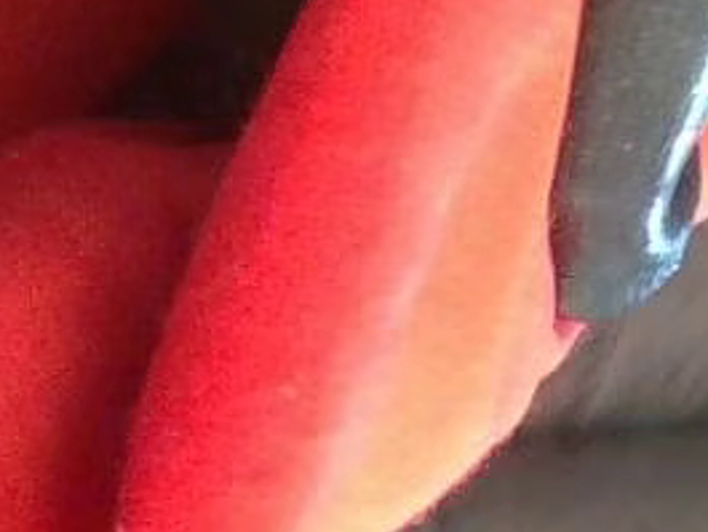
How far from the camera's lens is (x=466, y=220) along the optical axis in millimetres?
59

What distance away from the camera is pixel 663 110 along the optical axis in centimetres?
6.1

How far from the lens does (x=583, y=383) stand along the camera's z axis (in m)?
0.60

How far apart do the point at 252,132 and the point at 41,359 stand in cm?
1.7

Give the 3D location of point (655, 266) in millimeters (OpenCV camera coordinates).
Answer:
(21, 0, 74)

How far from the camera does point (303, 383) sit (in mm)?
57

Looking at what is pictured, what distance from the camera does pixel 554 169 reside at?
6.3 centimetres

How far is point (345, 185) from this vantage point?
0.176 feet

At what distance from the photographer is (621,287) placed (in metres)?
0.08

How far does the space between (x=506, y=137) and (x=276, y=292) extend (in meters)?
0.01

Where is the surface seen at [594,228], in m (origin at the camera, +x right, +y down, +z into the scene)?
(0.016, -0.002, 0.068)

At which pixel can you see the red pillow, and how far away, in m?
(415, 180), 0.054 m

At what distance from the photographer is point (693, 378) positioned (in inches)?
23.91
